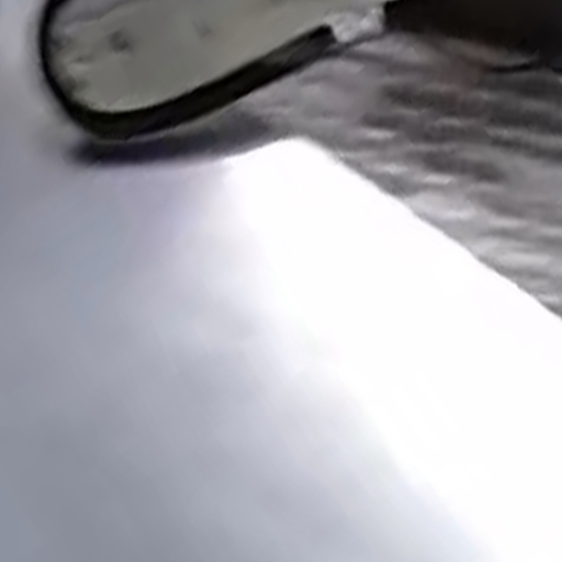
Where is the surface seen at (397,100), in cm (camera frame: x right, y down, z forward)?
(3.7, -5.7, 43.6)

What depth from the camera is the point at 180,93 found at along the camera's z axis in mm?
395

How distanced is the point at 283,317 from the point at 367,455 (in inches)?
1.82

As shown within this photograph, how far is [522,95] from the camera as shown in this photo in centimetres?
43.0

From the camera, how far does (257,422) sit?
1.123 feet

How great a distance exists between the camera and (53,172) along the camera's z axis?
0.41 m

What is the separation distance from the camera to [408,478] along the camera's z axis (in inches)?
12.80

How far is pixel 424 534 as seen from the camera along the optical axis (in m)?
0.31

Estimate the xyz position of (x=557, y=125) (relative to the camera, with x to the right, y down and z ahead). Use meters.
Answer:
(0.085, -0.048, 0.423)

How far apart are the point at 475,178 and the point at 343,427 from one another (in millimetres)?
113

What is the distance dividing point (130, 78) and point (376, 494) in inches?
5.86

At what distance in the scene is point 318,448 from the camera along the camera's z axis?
333 millimetres

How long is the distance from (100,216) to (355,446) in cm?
10.8

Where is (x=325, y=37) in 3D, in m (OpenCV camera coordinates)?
(0.013, -0.072, 0.403)

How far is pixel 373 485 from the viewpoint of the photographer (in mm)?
325

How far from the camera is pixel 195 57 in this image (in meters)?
0.39
